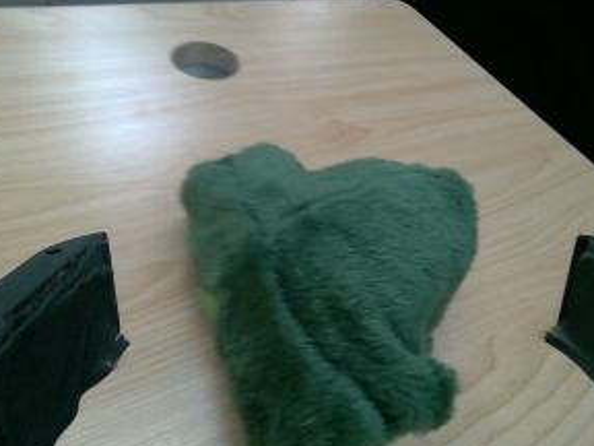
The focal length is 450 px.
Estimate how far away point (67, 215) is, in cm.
21.8
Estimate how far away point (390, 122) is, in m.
0.325
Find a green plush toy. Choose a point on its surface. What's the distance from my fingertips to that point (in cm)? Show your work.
Where the fingertips would meet: at (329, 271), depth ≈ 11.4 cm
Green plush toy: at (335, 246), depth ≈ 15.1 cm
Forward = object depth - fingertip depth = 15.1 - 11.4 = 3.7 cm
Right of the fingertips ≈ 0.5 cm
Down from the fingertips ≈ -0.6 cm
Total distance = √(forward² + right² + down²) = √(3.7² + 0.5² + (-0.6)²) = 3.8 cm
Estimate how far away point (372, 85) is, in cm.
35.2
